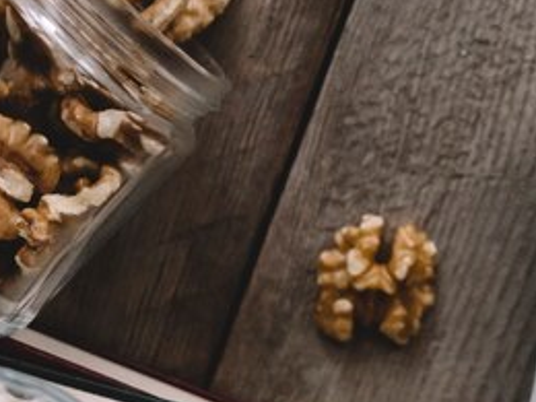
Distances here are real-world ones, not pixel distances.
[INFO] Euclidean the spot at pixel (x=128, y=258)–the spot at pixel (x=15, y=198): 51 millimetres
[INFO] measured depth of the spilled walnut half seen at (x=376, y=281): 552 millimetres
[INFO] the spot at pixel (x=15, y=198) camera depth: 517 millimetres
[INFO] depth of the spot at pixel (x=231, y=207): 562 millimetres
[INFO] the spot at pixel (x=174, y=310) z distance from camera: 563 millimetres
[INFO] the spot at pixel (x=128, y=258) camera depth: 562 millimetres
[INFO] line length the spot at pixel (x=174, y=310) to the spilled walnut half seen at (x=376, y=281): 46 millimetres
